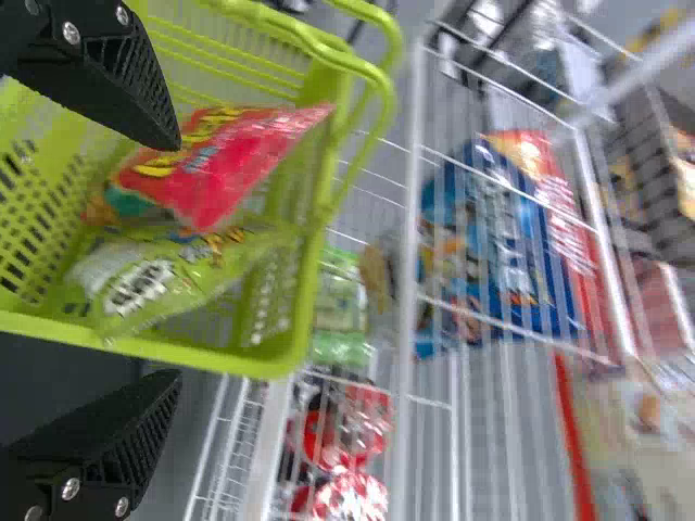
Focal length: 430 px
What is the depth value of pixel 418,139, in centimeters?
40.7 cm
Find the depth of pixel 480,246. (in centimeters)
49.2 cm
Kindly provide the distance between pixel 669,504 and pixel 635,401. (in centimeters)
6.0 cm
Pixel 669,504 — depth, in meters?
0.253 m
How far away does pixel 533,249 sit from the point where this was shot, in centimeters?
47.3 cm
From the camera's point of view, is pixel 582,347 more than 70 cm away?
No
